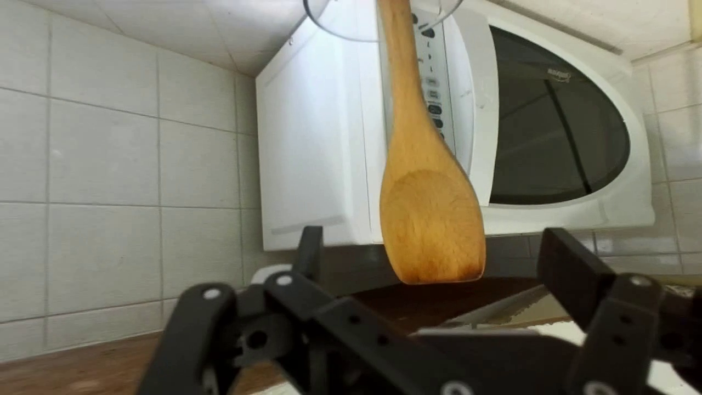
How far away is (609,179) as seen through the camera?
1.633 feet

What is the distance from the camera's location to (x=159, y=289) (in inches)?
18.30

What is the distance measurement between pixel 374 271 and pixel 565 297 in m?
0.605

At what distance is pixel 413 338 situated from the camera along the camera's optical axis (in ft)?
0.286

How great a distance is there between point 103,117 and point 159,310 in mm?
225

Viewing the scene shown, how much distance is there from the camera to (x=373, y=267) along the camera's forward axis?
736 millimetres

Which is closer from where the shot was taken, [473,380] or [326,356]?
[473,380]

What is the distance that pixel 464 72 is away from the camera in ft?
1.163

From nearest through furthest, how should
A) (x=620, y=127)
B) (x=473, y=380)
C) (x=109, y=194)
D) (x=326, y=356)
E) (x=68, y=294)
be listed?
(x=473, y=380)
(x=326, y=356)
(x=68, y=294)
(x=109, y=194)
(x=620, y=127)

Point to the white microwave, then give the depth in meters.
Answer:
(312, 137), 0.412 meters

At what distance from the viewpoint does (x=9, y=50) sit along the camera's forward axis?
1.280 feet

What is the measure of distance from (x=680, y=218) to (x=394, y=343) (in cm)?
69.3

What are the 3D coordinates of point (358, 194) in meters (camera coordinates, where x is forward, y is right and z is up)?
(0.342, 0.004, 0.003)

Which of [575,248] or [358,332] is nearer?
[358,332]

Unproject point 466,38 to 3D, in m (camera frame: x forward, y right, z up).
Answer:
(0.361, 0.102, 0.144)

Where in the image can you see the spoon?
(433, 219)

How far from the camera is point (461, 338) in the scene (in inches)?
3.73

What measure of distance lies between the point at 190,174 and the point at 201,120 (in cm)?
7.5

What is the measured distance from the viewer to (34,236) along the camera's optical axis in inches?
15.36
